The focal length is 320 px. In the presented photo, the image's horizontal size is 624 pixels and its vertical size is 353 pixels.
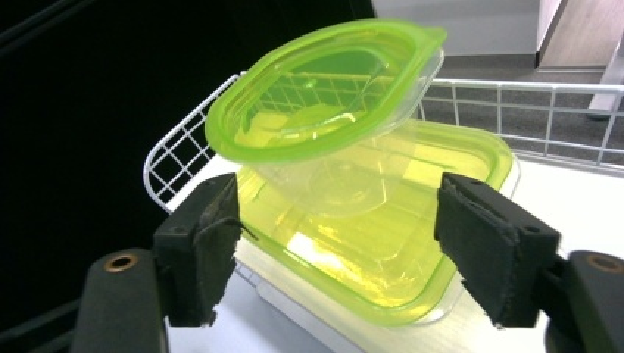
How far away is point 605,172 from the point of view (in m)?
0.173

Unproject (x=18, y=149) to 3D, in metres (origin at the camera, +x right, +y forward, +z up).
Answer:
(-0.813, 0.881, 0.074)

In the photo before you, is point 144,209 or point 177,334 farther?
point 144,209

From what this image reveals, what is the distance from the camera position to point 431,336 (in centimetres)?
15.5

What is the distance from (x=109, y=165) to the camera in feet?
3.481

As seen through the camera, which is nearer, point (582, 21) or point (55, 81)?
point (55, 81)

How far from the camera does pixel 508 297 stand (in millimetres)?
70

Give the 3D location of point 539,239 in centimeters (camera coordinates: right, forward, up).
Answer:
(4.7, 6.5, -1.3)

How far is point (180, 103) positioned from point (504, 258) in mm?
1257

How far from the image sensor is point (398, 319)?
0.118 metres

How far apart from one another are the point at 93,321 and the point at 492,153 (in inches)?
6.41

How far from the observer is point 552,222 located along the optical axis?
0.168m

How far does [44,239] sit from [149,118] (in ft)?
1.620

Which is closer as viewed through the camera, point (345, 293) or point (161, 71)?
point (345, 293)

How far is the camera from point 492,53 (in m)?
1.515

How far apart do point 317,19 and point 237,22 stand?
344 mm

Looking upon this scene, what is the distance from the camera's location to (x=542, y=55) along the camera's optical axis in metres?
1.443

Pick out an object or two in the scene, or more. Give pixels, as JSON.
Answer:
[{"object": "flat rectangular yellow-green container", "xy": [383, 243]}, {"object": "round green-lidded container", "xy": [324, 91]}]
